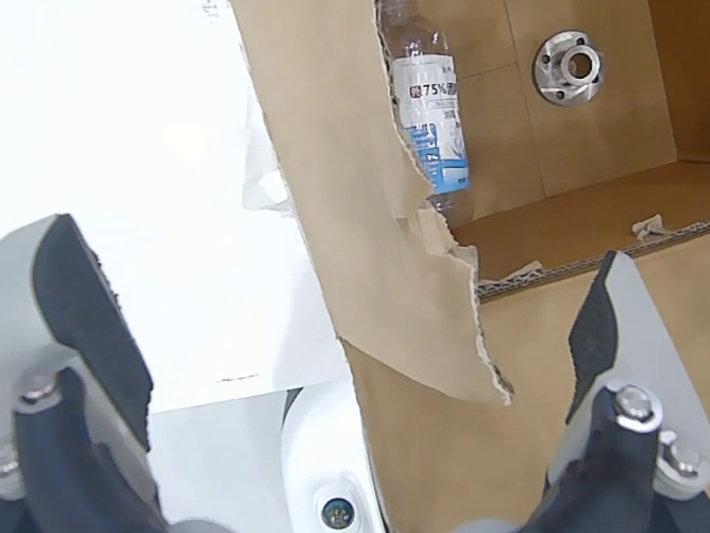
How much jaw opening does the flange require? Roughly 52 mm.
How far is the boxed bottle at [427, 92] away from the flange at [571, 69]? Roughly 136 mm.
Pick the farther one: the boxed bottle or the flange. The flange.
